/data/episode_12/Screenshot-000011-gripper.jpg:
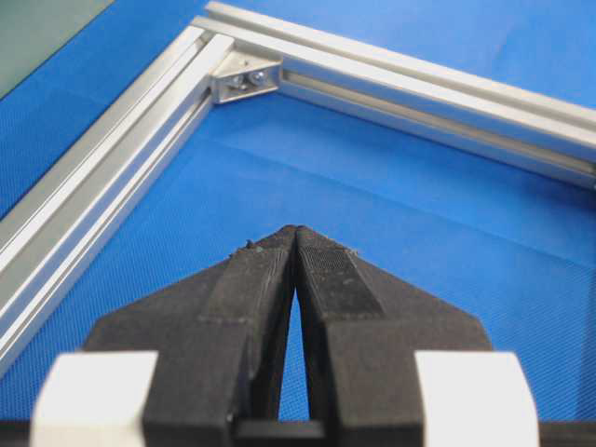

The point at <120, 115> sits 298 millimetres from the camera.
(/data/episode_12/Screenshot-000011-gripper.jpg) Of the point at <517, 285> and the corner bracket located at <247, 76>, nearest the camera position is the point at <517, 285>.
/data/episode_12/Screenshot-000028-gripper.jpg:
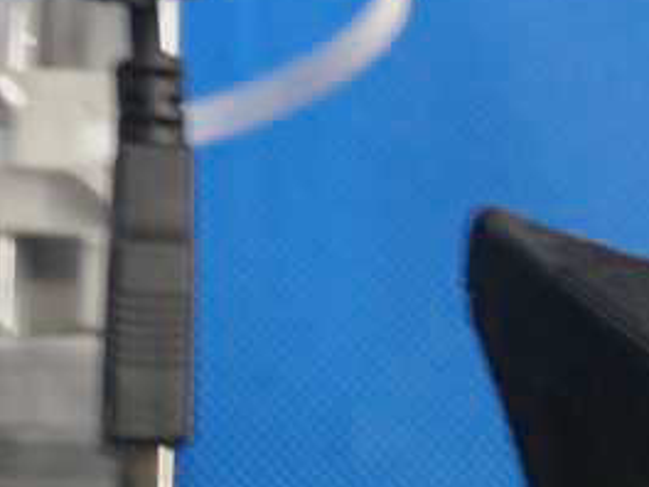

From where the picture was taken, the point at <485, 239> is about 147 millimetres away.
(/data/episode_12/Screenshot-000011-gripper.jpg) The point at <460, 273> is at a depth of 267 millimetres.
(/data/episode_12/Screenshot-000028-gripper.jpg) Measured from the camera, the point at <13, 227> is 171 millimetres away.
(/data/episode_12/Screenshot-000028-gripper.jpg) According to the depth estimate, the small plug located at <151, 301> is 135 millimetres from the camera.
